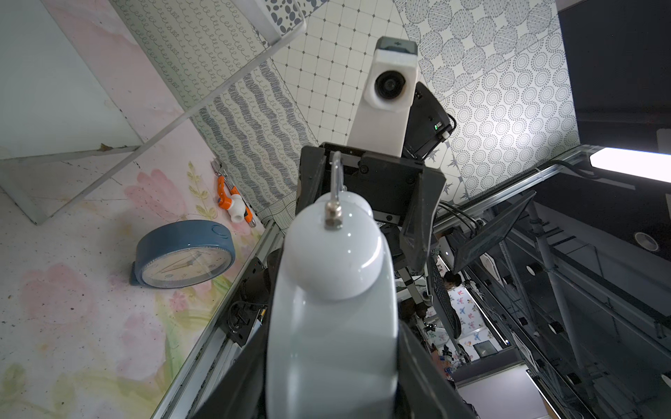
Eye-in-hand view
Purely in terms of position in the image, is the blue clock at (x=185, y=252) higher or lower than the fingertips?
In the image, the blue clock at (x=185, y=252) appears higher than the fingertips.
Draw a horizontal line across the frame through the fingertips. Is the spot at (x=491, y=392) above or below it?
In the frame, the spot at (x=491, y=392) is below the fingertips.
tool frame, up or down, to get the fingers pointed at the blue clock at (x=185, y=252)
It's down in the gripper's frame.
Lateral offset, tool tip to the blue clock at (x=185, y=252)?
Just about 18.9 cm to the left.
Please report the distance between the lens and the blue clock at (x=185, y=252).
Maybe 30.6 cm.
